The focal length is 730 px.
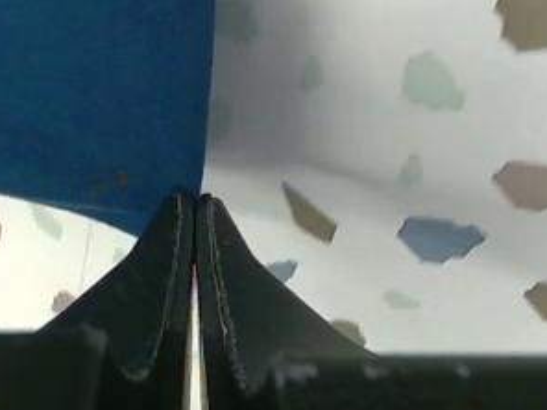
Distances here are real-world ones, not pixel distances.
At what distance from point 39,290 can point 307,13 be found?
0.399ft

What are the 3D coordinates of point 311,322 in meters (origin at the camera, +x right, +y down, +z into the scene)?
(0.004, 0.014, 0.088)

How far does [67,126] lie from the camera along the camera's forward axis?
0.586 feet

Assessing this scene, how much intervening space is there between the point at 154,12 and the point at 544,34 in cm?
8.2

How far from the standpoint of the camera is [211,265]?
0.10 m

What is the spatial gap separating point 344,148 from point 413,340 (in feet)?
0.18

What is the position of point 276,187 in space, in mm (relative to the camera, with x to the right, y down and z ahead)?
(0, -5, 180)

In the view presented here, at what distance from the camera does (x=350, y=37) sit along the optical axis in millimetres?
157

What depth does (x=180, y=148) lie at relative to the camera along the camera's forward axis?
0.18 m

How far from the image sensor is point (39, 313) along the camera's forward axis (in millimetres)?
224

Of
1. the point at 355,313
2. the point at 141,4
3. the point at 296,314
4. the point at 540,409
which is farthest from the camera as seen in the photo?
the point at 355,313

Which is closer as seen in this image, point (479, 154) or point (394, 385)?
point (394, 385)

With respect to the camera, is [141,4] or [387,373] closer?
[387,373]

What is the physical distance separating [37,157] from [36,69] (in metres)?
0.03

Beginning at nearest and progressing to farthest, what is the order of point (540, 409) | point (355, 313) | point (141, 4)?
point (540, 409)
point (141, 4)
point (355, 313)

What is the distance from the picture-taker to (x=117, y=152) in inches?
7.06

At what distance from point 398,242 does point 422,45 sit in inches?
1.95

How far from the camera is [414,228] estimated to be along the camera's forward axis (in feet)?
0.58

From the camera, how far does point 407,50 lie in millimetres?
155

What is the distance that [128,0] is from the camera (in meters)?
0.16

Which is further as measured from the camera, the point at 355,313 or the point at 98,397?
the point at 355,313

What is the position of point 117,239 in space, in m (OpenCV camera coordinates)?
(-0.044, 0.009, 0.201)
